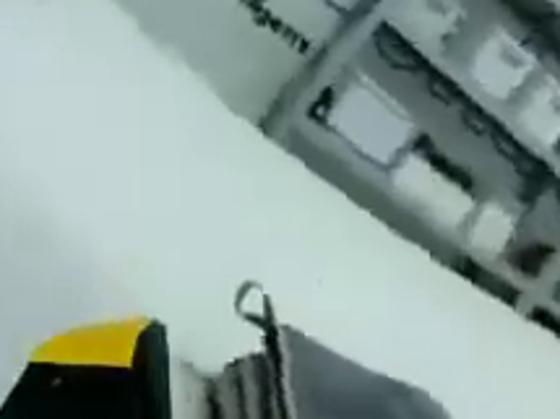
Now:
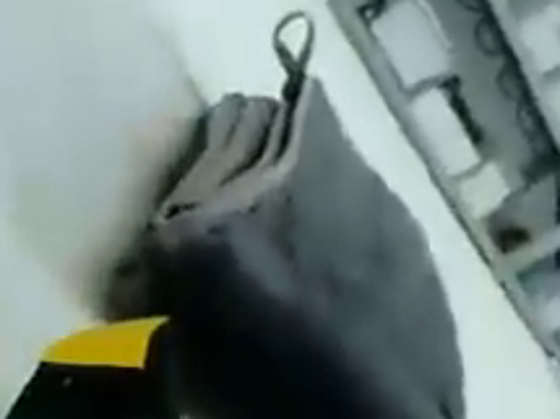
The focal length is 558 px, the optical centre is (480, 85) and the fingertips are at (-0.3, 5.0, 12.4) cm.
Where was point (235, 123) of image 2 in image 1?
[242, 415]
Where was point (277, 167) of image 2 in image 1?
out of view
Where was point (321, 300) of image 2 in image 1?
out of view
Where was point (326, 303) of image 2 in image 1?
out of view
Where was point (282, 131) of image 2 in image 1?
[280, 414]
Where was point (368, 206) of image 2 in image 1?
[375, 418]
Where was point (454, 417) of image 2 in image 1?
out of view
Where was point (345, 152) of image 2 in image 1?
[339, 374]
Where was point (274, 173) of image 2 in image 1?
out of view
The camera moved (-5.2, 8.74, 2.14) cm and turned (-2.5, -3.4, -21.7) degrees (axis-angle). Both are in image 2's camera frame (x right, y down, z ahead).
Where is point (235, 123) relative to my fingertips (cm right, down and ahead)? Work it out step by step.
Same point in image 1: (242, 415)
Lens distortion: too large to triangulate
Depth by eye ≈ 23.0 cm
Right of the camera ≈ -10.9 cm
Down from the camera ≈ 1.7 cm
From the fingertips = (right, down, depth) − fingertips = (-10.9, 1.7, 23.0) − (-0.3, 5.0, 12.4) = (-10.6, -3.3, 10.6) cm
Between the fingers? no
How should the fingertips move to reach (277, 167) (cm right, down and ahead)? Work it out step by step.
Same point in image 1: out of view, so can't triangulate
Depth by eye ≈ 18.4 cm
Right of the camera ≈ -7.1 cm
Down from the camera ≈ 2.9 cm
From the fingertips = (right, down, depth) − fingertips = (-7.1, 2.9, 18.4) − (-0.3, 5.0, 12.4) = (-6.8, -2.1, 6.0) cm
Between the fingers? no
